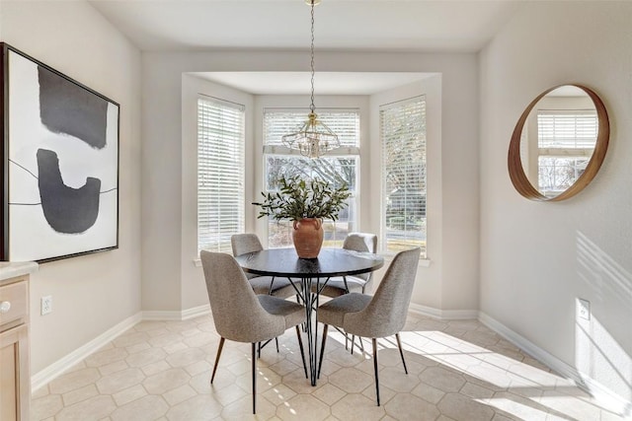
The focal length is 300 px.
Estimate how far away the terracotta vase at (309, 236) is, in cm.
228.9
